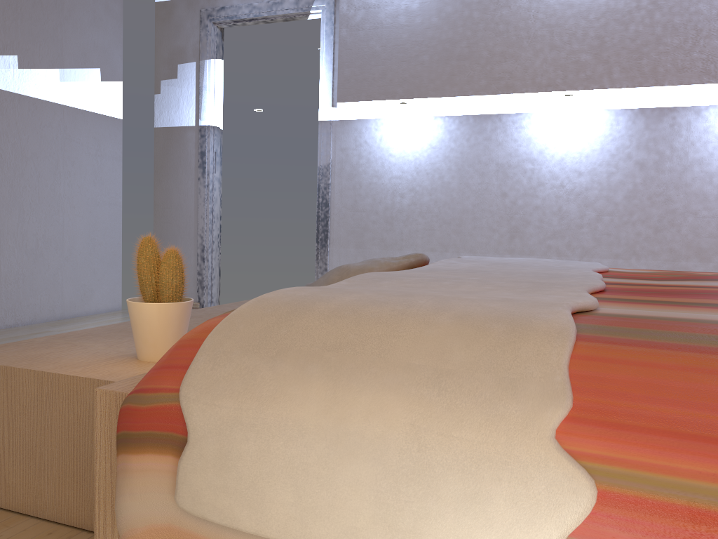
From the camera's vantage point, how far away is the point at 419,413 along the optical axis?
706 millimetres

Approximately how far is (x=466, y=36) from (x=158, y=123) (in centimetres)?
234

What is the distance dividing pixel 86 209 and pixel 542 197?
112 inches

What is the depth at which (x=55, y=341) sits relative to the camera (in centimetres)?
155

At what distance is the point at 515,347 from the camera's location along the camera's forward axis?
2.42 feet

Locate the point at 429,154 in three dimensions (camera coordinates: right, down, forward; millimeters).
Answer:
(434, -711, 3831)

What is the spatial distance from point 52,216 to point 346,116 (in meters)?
1.90

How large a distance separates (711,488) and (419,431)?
0.29m

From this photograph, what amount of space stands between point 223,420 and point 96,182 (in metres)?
3.70

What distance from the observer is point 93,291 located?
160 inches

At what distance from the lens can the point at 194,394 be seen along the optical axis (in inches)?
31.3

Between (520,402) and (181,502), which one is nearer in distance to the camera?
(520,402)

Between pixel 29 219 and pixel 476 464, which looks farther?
pixel 29 219

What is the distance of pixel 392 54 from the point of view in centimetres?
366

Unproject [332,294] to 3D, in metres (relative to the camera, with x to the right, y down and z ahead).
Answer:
(-0.04, 0.04, 0.94)

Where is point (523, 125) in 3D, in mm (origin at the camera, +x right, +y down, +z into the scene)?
(958, -839, 3623)

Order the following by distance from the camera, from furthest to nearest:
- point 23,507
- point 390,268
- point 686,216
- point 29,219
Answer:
point 29,219 > point 686,216 > point 390,268 > point 23,507

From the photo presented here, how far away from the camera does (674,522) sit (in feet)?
1.97

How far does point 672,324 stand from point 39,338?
57.1 inches

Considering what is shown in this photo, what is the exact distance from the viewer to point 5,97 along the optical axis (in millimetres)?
3406

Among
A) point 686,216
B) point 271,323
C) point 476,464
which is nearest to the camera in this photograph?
point 476,464

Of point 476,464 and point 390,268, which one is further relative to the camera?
point 390,268

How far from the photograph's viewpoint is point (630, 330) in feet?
2.56
